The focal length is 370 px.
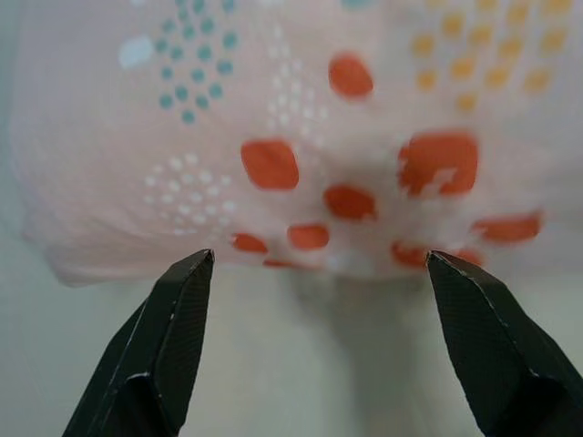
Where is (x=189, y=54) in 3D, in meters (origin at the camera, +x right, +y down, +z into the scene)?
(-0.045, -0.071, 0.164)

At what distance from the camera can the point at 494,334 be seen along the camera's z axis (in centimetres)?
7.7

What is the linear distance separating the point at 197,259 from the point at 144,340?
0.035 meters

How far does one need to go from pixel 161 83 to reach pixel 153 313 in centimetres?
13.0

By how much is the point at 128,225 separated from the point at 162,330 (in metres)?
0.139

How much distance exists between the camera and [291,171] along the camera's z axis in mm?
172

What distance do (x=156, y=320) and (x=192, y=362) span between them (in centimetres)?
1.8

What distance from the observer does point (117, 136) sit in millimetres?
187

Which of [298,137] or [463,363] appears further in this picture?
[298,137]

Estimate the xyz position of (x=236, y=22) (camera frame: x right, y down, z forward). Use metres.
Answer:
(-0.023, -0.079, 0.152)

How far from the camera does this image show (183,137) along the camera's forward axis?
18.0 centimetres

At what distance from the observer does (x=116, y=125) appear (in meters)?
0.185

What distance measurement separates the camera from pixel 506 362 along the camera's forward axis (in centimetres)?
7.2

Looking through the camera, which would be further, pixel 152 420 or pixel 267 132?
pixel 267 132

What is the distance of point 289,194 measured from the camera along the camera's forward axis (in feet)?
0.597

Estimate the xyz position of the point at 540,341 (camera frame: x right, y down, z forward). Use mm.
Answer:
(48, 25, 71)

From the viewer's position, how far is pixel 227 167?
0.182 meters

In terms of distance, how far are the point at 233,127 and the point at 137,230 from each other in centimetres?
7.7

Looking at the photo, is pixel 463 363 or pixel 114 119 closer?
pixel 463 363

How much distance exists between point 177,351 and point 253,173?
0.113 metres

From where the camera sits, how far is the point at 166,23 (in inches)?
6.56
